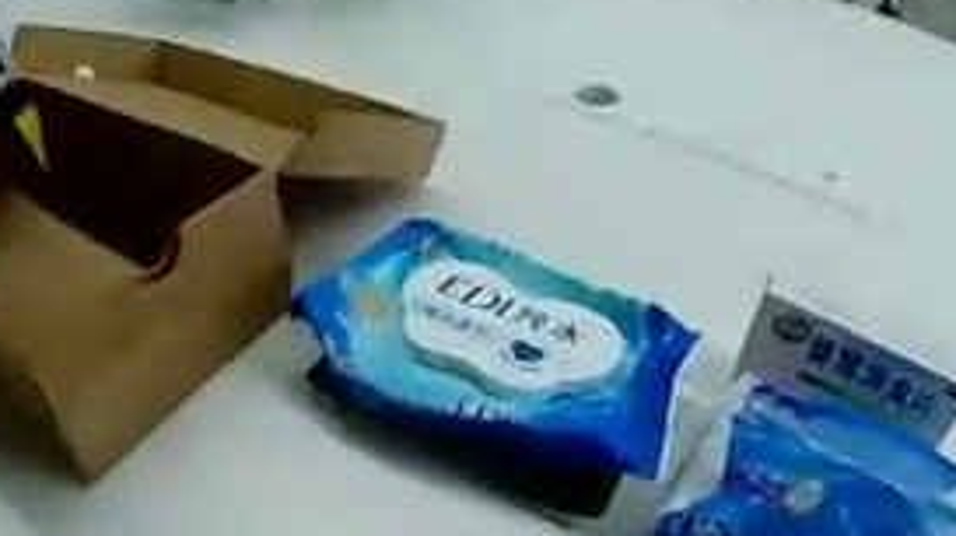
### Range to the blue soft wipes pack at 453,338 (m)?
0.331 m

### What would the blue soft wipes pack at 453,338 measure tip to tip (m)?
0.174 m

